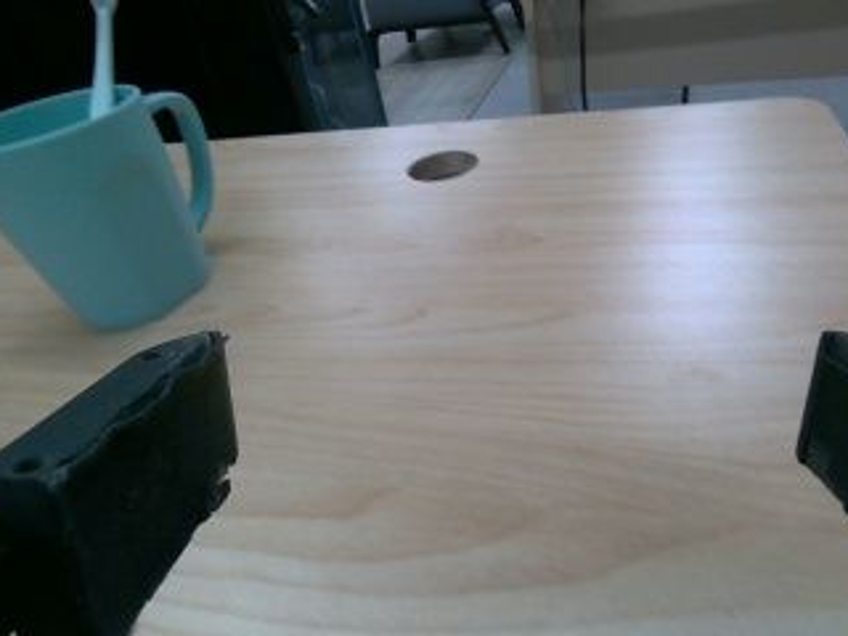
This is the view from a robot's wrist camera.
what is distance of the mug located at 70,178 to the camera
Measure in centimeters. about 24.6 cm
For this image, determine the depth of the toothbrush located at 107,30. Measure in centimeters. about 26.7 cm
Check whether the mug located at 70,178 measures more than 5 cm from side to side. yep
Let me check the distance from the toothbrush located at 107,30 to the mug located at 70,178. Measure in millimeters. about 78 mm
